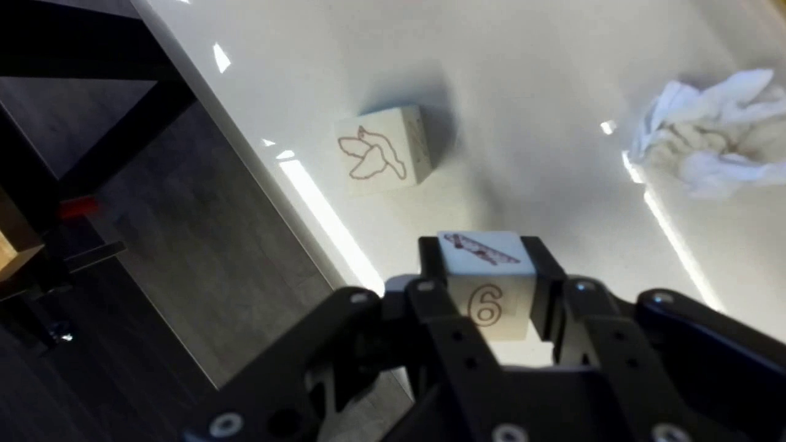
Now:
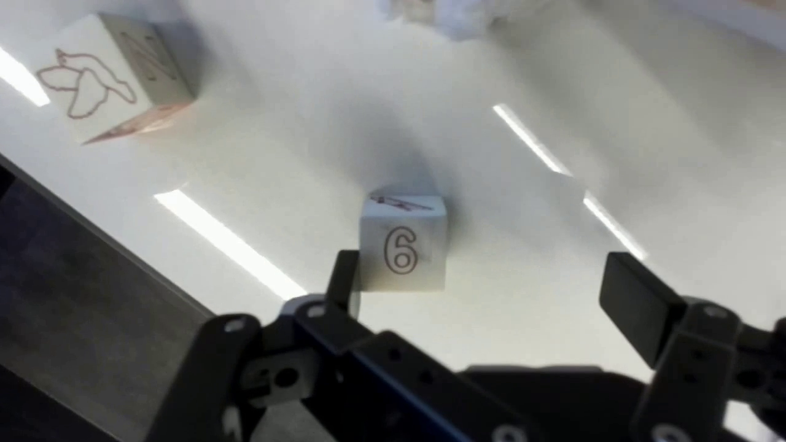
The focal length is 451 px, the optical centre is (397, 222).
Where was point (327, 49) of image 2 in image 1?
[560, 160]
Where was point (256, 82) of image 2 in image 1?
[489, 171]
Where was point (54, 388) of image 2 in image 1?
[156, 298]
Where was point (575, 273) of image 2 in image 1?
hidden
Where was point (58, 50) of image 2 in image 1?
[360, 127]
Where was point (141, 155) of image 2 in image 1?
[373, 200]
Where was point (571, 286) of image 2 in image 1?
hidden
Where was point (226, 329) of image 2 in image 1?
on the gripper
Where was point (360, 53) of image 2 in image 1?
[589, 171]
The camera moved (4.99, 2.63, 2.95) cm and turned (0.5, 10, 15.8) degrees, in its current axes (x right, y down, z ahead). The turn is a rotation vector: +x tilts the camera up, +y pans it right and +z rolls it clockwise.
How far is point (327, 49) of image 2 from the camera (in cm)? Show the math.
Match in image 1: (560, 160)
Lens distortion: small
Corrected for the turn = (560, 160) rotated by (-0.5, -10, -15.8) degrees = (455, 137)
Shift in x = 455 - 327 = 128 px
Pixels from centre = 455 - 397 = 58 px
Depth = (focal length × move right - pixels from centre × move ahead) / shift = (451 × 4.99 - 58 × 2.95) / 128 = (2250.49 - 171.1) / 128 = 2079.39 / 128 = 16.2 cm
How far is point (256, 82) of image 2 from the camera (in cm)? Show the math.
Match in image 1: (489, 171)
Lens distortion: small
Corrected for the turn = (489, 171) rotated by (-0.5, -10, -15.8) degrees = (394, 164)
Shift in x = 394 - 256 = 138 px
Pixels from centre = 394 - 397 = -3 px
Depth = (focal length × move right - pixels from centre × move ahead) / shift = (451 × 4.99 - (-3) × 2.95) / 138 = (2250.49 - (-8.85)) / 138 = 2259.34 / 138 = 16.4 cm
